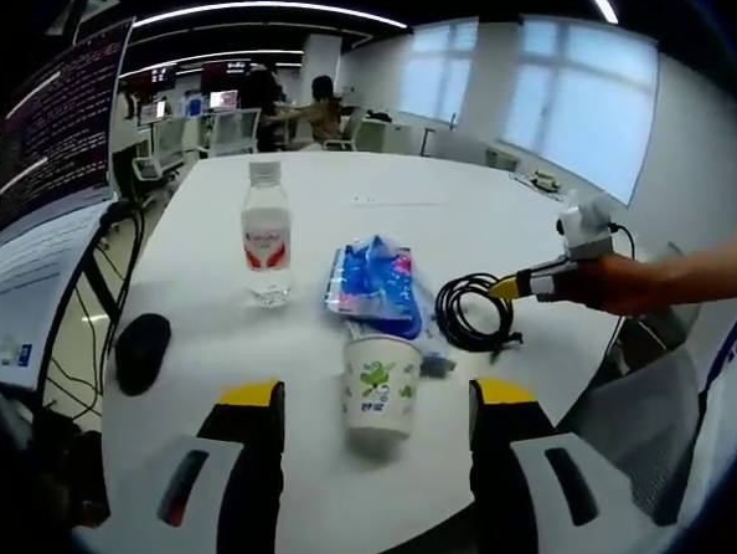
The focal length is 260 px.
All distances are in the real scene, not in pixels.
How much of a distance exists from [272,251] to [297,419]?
0.165 meters

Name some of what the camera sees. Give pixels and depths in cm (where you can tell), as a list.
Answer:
- blue plastic packet (374, 282): 29.5 cm
- black mouse (142, 349)
- monitor (47, 133)
- coiled black cable (475, 311)
- white paper cup (382, 389): 18.5 cm
- clear water bottle (266, 234)

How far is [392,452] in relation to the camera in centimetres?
18.9

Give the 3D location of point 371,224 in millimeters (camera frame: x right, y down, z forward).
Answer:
(6, -106, 521)

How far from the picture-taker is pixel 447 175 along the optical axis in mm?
1004

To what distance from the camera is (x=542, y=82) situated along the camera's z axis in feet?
5.669

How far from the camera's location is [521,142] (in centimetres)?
222.8

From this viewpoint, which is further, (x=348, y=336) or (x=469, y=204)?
(x=469, y=204)

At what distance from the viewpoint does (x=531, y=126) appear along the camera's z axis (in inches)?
80.85

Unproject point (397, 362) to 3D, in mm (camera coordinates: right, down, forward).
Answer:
(23, 69, 203)

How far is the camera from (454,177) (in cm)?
101.2

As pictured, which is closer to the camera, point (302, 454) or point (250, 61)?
point (302, 454)

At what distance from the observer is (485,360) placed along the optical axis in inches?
11.09

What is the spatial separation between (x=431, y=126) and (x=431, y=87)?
2.266 feet

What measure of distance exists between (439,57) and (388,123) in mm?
1562

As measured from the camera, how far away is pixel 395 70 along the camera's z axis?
12.346 ft

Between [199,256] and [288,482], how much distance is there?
1.149ft

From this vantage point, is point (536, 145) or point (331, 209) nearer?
point (331, 209)
